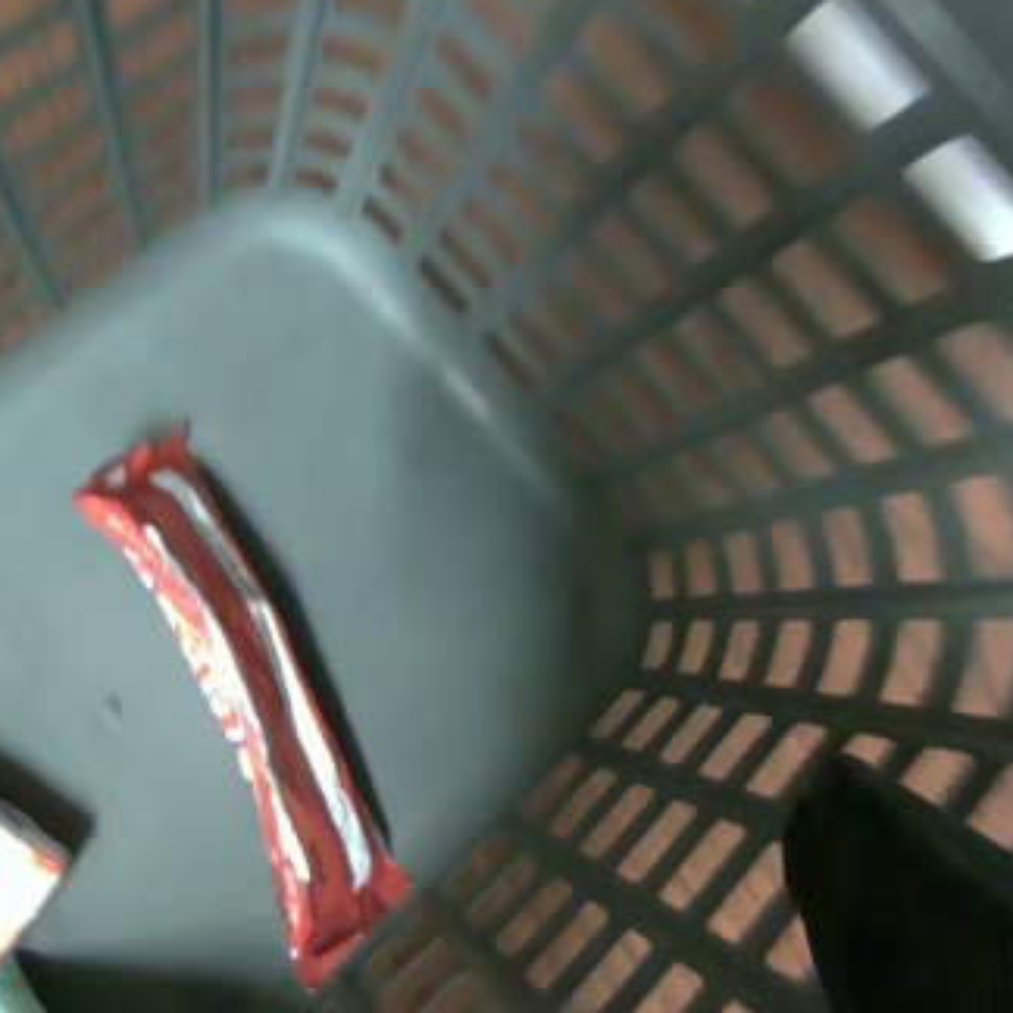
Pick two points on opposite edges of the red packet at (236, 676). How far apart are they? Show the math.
Physical size ≈ 18.2 cm
Edge pixels: (132, 452), (358, 939)
Size in pixels = √((358 − 132)² + (939 − 452)²) = 537 px
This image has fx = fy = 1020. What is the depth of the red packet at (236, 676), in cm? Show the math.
Depth = focal length × physical size ÷ size in pixels = 1020 × 18.2 ÷ 537 = 34.6 cm
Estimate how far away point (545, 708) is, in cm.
36.9
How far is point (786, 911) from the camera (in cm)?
22.6
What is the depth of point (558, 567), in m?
0.381
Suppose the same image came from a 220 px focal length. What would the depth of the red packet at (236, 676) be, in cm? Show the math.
Depth = focal length × physical size ÷ size in pixels = 220 × 18.2 ÷ 537 = 7.5 cm
